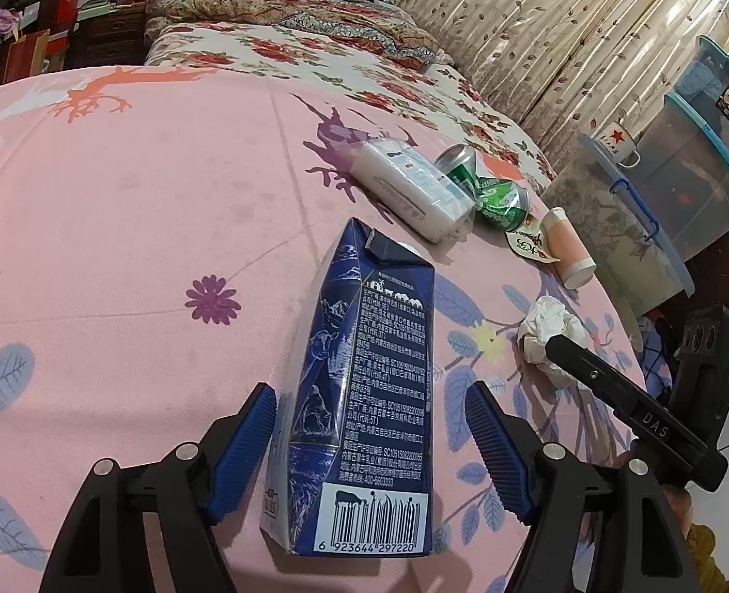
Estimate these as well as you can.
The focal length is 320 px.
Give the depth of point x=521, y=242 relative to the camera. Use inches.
13.3 in

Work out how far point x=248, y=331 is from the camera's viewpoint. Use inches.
5.4 in

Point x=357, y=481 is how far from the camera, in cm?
7.6 cm

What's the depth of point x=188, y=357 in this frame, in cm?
11.6 cm

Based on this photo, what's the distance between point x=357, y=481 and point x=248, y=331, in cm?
8.5 cm

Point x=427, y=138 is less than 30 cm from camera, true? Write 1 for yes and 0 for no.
0

